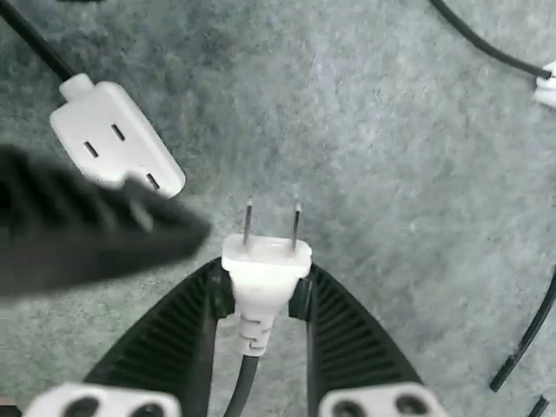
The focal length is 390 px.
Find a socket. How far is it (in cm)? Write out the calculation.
Position in the image: (113, 144)
Edges: (78, 168), (147, 119)
Span in pixels = sqrt((147 - 78)^2 + (168 - 119)^2) = 85 px
Real span: about 3.2 cm
Depth = focal length * real span / span in pixels = 390 * 3.2 / 85 = 14.7 cm
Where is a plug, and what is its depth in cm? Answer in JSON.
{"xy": [265, 257], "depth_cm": 11.1}
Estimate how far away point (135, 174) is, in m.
0.152
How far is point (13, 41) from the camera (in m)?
0.150
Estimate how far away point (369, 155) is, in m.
0.187
